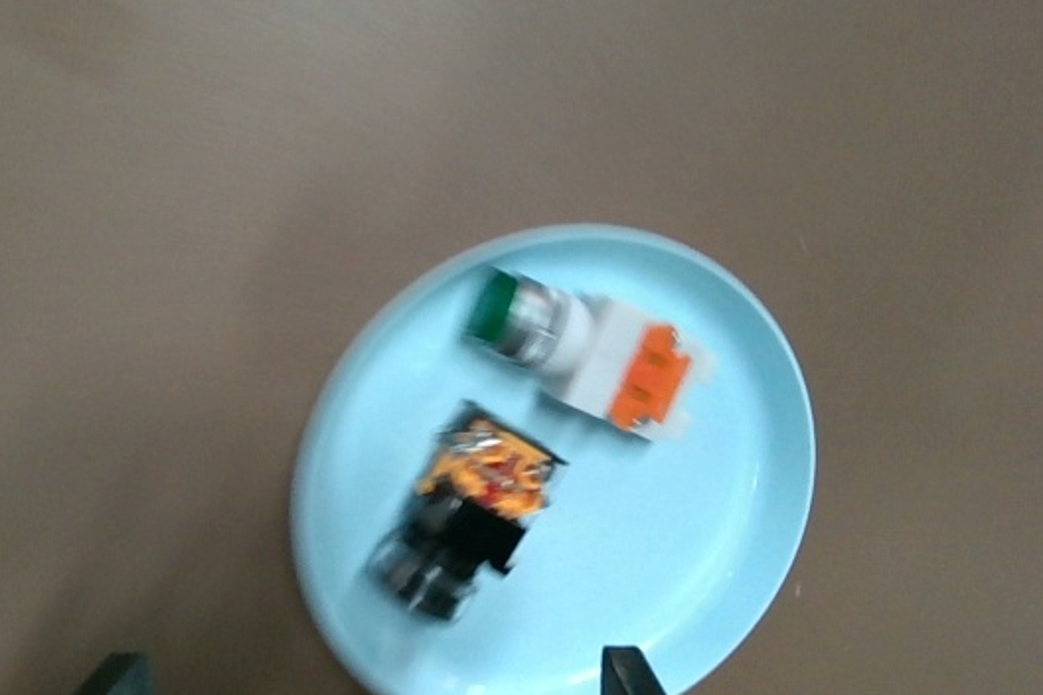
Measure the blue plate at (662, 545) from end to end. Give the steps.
Actual size ≈ 18.5 cm
Edges: (359, 679), (747, 291)
Apparent size = √((747 - 359)² + (679 - 291)²) = 549 px
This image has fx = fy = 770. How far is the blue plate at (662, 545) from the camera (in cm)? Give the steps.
Distance from the camera = focal length × actual size / apparent size = 770 × 18.5 / 549 = 25.9 cm
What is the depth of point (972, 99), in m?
0.272
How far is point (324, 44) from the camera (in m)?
0.228
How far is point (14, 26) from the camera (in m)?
0.212
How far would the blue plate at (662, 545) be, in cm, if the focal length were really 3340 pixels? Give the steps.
Distance from the camera = focal length × actual size / apparent size = 3340 × 18.5 / 549 = 112.6 cm
